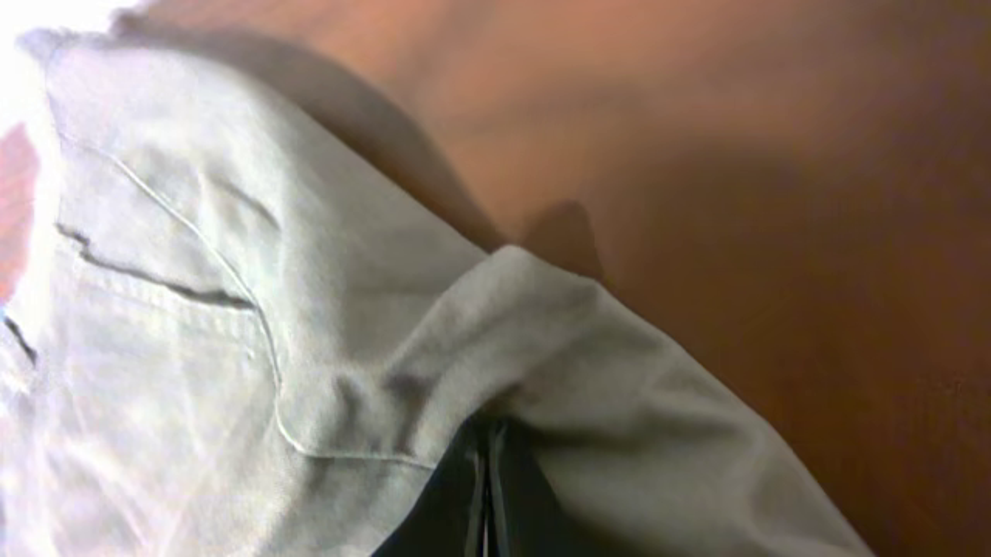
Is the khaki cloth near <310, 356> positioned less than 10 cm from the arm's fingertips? yes
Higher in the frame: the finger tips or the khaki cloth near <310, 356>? the khaki cloth near <310, 356>
